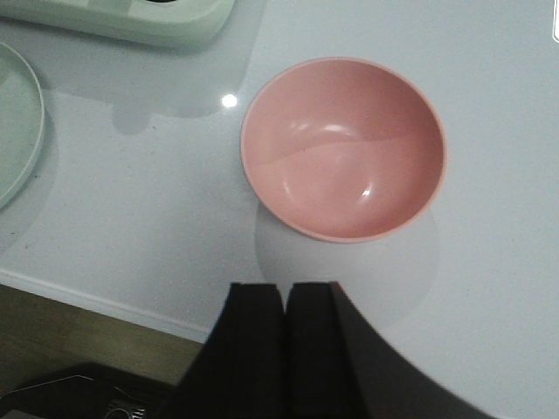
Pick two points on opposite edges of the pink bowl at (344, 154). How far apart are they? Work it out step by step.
Physical size ≈ 13.3 cm
Edges: (241, 150), (445, 150)
Size in the image = 445 - 241 = 204 px
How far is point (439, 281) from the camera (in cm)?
31.1
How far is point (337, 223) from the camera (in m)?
0.313
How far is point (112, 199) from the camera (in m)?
0.328
